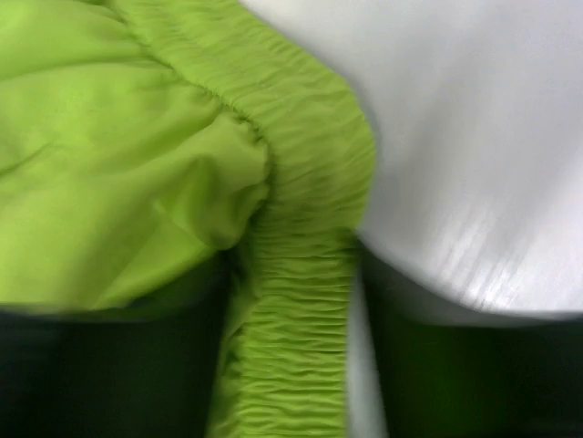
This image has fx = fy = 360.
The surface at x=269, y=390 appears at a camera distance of 0.136 metres.
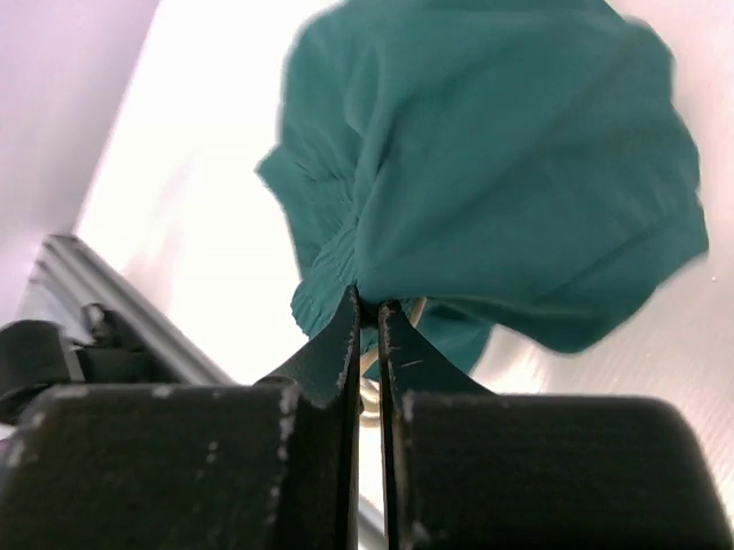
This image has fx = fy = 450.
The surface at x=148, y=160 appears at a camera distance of 0.630 metres.
